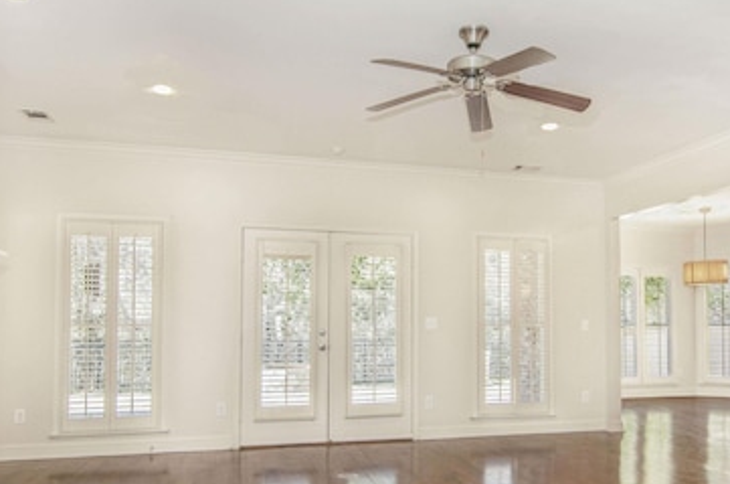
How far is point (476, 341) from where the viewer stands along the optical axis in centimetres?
634

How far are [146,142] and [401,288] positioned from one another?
9.07 feet

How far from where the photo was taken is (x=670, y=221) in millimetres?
9233

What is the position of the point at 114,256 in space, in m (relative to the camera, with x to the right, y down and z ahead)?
(-2.26, 0.15, 5.72)

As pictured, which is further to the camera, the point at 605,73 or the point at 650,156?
the point at 650,156

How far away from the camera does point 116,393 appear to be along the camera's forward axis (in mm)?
5563

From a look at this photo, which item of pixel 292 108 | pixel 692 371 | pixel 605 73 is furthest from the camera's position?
pixel 692 371

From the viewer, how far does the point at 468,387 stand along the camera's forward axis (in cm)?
628

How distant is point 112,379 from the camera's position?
5.57 meters

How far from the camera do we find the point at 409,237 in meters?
6.35

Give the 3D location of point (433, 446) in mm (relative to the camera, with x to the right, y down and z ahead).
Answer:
(683, 2017, 5771)

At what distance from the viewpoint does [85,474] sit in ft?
15.9

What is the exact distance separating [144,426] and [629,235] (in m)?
7.76

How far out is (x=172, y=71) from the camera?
4.20 meters

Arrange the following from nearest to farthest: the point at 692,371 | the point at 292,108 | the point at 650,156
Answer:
the point at 292,108, the point at 650,156, the point at 692,371

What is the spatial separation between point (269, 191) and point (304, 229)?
19.7 inches

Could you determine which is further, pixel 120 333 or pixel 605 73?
pixel 120 333

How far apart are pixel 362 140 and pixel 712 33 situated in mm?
2951

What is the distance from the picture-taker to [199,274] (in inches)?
232

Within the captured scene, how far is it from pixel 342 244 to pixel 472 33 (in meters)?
3.17

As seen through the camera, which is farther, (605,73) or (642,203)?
(642,203)

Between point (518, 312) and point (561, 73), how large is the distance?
124 inches

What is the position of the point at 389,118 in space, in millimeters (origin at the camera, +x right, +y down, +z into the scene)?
(209, -965, 4953)
